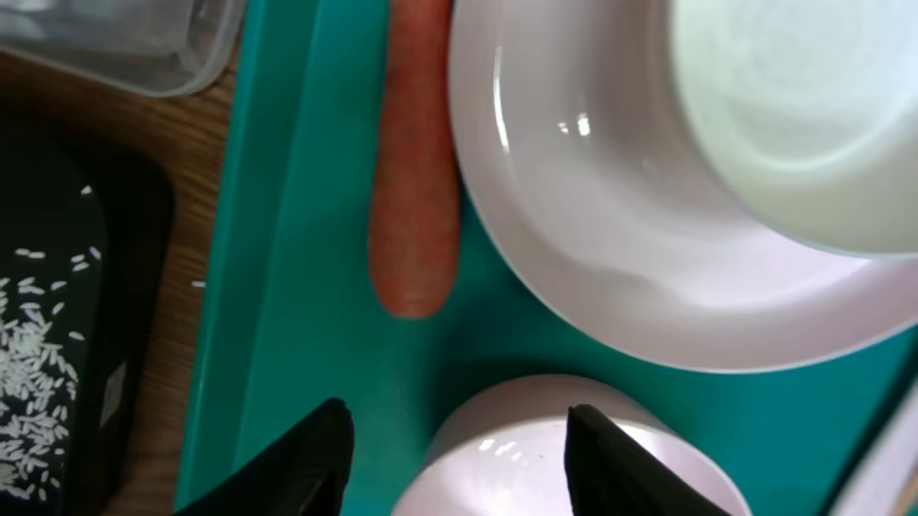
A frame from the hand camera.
<question>Would the NumPy slice img[:, :img.shape[1] // 2] include the part of the plate at 626,237?</question>
<answer>no</answer>
<question>If the teal tray at 301,344 were knocked straight sideways toward the closer of the photo's left and right edges, which edge would it head for, left or right?</question>
<answer>left</answer>
